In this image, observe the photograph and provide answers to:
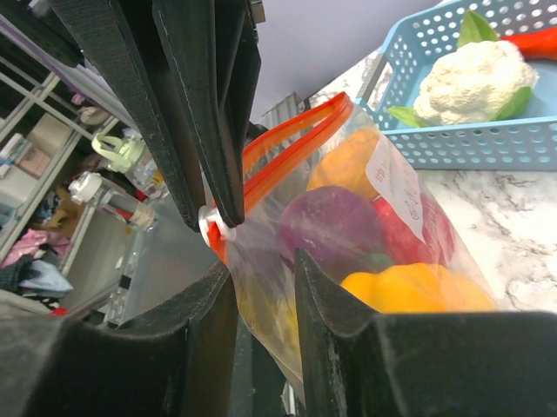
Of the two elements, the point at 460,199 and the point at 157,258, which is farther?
the point at 157,258

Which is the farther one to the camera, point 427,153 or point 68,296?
point 68,296

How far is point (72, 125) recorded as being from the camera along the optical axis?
2330 millimetres

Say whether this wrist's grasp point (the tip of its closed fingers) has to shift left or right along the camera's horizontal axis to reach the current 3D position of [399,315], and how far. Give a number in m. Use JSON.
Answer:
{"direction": "right", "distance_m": 0.019}

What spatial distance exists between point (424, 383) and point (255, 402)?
0.431 metres

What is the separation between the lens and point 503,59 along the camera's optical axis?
1.125 ft

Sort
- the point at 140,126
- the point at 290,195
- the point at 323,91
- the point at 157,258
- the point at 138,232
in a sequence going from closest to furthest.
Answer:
the point at 140,126 → the point at 290,195 → the point at 323,91 → the point at 157,258 → the point at 138,232

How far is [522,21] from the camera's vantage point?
15.68 inches

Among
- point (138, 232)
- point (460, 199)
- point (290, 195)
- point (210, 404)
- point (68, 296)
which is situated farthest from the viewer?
point (68, 296)

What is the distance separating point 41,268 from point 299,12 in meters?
1.846

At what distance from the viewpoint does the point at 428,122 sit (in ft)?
1.295

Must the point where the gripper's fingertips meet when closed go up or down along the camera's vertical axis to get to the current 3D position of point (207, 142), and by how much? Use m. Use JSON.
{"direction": "up", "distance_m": 0.041}

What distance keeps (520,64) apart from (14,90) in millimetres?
2768

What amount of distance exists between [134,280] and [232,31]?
0.775 m

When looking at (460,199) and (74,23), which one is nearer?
(74,23)

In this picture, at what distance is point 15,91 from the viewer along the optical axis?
2.190m

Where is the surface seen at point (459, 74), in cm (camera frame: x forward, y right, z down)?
(35.5, 18.8, -14.3)

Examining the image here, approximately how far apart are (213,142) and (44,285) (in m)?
2.062

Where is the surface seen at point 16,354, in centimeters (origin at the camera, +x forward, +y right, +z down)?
(3.3, -2.6, 1.4)

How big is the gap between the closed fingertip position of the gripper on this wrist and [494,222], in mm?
286

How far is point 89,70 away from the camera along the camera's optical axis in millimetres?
632

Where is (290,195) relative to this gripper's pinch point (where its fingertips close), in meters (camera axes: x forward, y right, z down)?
(0.015, 0.011, -0.027)

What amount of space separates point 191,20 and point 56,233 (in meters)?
2.266

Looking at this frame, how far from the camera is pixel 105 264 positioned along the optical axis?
228.5 cm

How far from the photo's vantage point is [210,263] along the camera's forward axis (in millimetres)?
618

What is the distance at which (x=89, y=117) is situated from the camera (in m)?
2.282

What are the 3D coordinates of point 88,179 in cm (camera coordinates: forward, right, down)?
(76.8, -43.6, -7.0)
